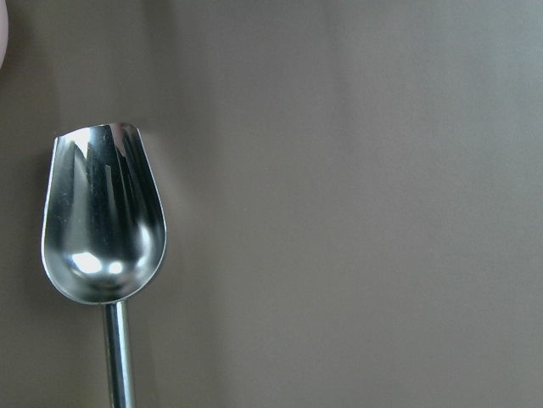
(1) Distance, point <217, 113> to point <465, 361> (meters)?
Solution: 0.31
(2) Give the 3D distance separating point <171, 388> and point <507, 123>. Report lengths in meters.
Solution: 0.37
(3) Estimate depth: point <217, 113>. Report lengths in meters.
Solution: 0.34
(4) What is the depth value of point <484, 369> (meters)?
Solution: 0.35
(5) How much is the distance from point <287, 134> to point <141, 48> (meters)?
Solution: 0.15
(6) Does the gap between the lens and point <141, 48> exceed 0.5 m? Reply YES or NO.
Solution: NO
